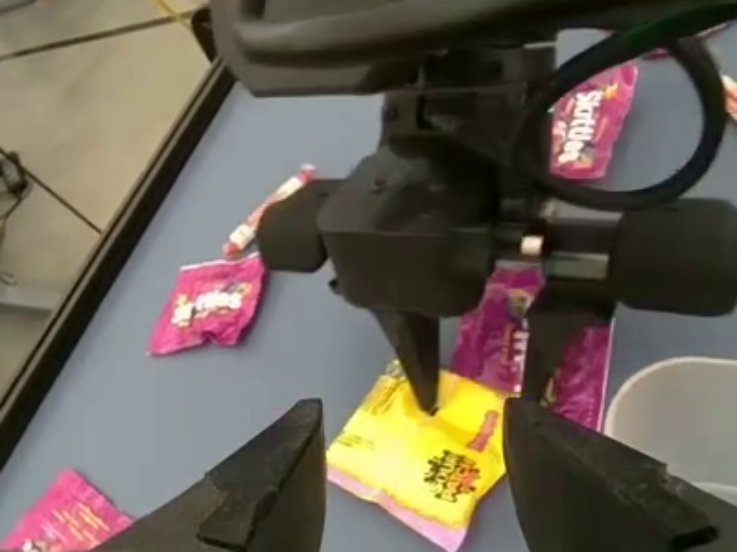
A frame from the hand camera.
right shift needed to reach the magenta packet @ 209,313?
no
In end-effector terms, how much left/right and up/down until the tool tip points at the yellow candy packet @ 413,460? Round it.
I'd say 1 cm to the right and 9 cm down.
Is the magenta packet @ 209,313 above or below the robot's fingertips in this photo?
In the photo, the magenta packet @ 209,313 is above the robot's fingertips.
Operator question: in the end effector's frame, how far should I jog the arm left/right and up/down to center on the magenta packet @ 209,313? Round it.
The sideways and vertical offset from the gripper's axis to the magenta packet @ 209,313 is 11 cm to the left and 6 cm down.
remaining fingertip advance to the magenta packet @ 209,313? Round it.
Approx. 26 cm.
